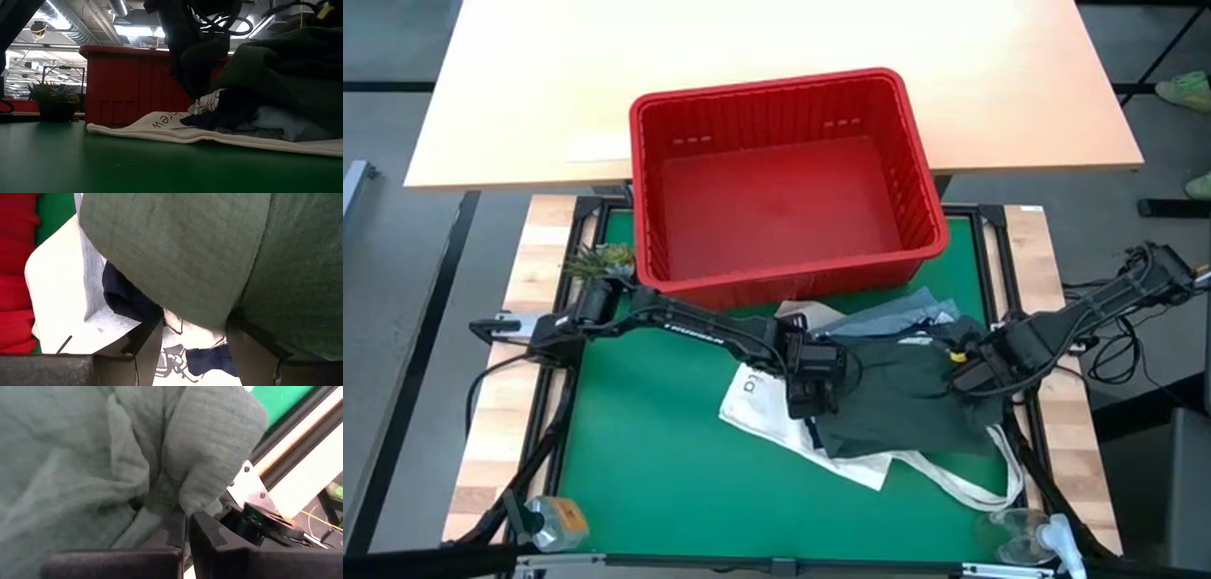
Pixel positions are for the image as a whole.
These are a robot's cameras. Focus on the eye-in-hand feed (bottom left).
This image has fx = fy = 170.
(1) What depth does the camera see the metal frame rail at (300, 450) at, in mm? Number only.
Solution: 284
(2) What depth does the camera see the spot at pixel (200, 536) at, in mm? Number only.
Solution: 80
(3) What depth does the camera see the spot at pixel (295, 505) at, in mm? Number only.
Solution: 313
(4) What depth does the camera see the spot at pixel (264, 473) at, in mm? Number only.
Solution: 276
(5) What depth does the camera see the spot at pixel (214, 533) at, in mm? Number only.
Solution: 68
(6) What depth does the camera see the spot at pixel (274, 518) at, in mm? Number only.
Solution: 139
